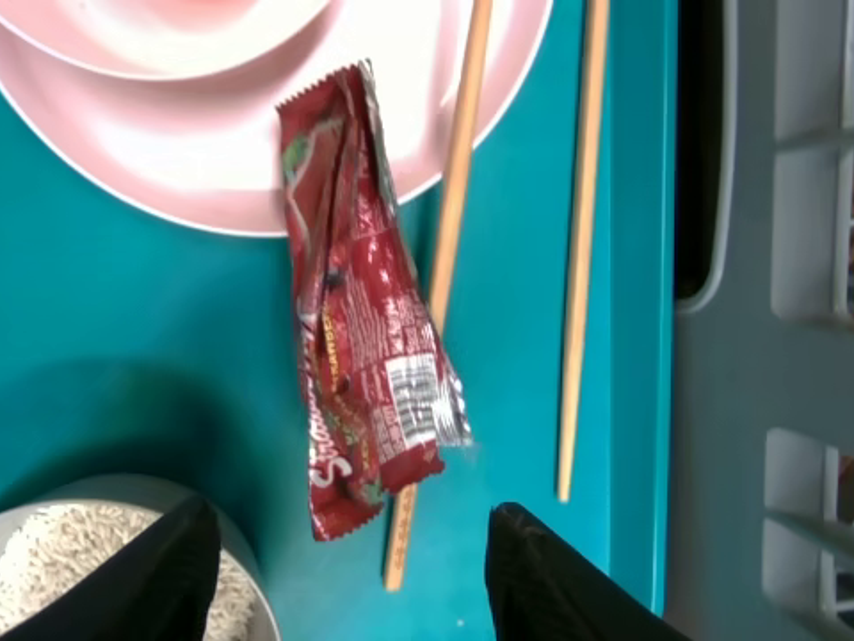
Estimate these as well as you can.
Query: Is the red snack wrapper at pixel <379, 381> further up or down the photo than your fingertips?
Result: up
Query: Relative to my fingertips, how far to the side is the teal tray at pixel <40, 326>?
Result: left: 11.2 cm
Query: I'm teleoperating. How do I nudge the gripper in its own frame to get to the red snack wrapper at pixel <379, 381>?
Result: right: 0.8 cm, then down: 2.9 cm, then forward: 9.2 cm
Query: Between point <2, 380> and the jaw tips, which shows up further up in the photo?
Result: point <2, 380>
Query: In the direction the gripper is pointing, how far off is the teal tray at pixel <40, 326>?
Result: approx. 11.2 cm
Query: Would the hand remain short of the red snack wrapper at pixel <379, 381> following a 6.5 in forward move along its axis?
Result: no
